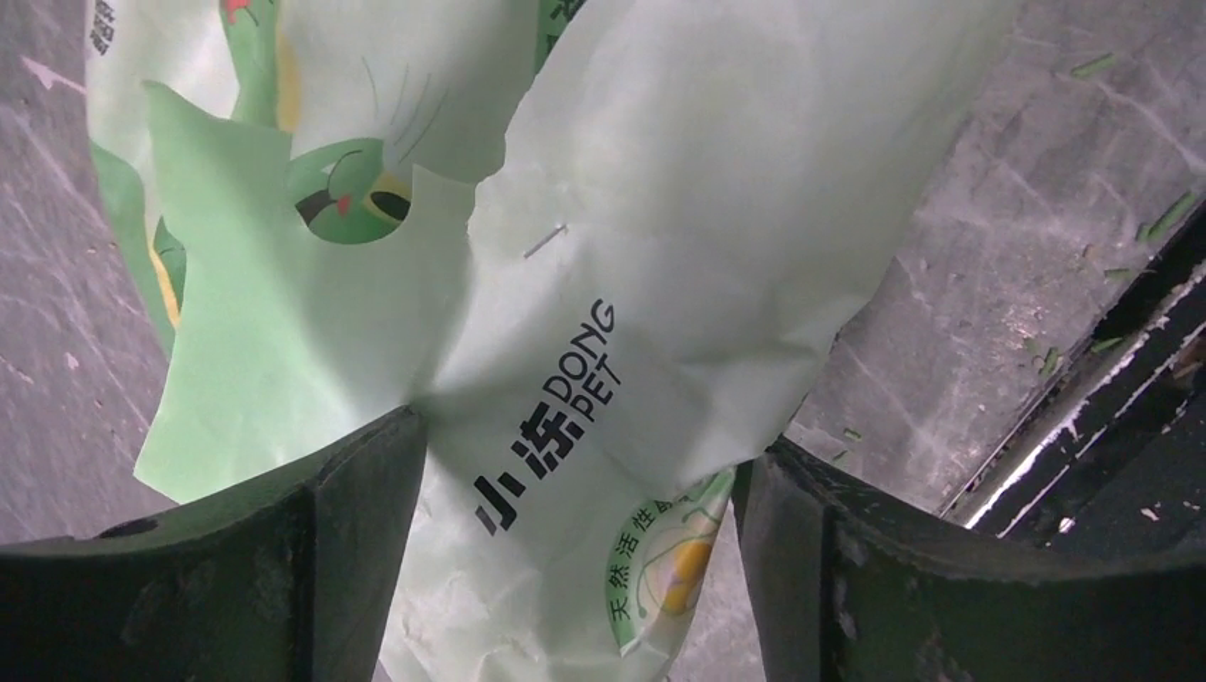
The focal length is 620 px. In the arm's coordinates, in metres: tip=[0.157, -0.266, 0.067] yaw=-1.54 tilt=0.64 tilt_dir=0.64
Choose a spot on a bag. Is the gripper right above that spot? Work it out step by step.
Bag: pixel (596, 304)
Going straight down, the gripper lands at: (576, 416)
Gap right in the picture ≈ 0.017 m
Gap up in the picture ≈ 0.038 m
Picture right, in the arm's axes = (cos(yaw), sin(yaw)) = (cos(-1.54), sin(-1.54)) = (0.031, -1.000)
Picture up, in the arm's axes = (-sin(yaw), cos(yaw)) = (1.000, 0.031)
Move = gap right * picture right + gap up * picture up = 0.017 * (0.031, -1.000) + 0.038 * (1.000, 0.031) = (0.039, -0.016) m
New position = tip + move = (0.157, -0.266) + (0.039, -0.016) = (0.196, -0.282) m
Distance to move = sqrt(0.039^2 + (-0.016)^2) = 0.042 m
Lined up (within 0.02 m)? 0.042 >= 0.02, so no
